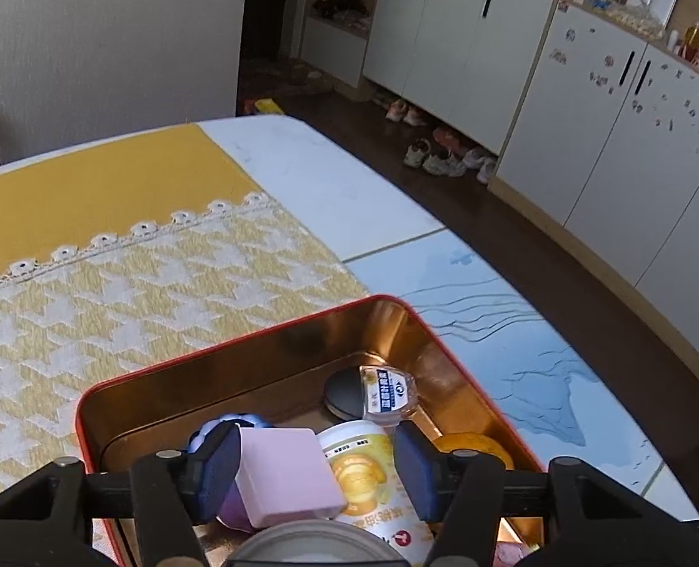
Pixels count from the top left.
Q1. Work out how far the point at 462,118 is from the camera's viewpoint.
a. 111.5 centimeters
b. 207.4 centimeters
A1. b

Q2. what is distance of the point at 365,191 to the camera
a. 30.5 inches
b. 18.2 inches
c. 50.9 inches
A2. b

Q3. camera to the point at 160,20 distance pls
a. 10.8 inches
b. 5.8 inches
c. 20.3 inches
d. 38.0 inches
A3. d

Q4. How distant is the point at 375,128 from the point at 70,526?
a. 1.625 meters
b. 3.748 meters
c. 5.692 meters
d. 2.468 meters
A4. d

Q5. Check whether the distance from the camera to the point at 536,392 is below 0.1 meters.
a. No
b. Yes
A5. a

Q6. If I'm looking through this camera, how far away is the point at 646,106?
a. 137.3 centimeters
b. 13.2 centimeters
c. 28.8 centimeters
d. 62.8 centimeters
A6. a

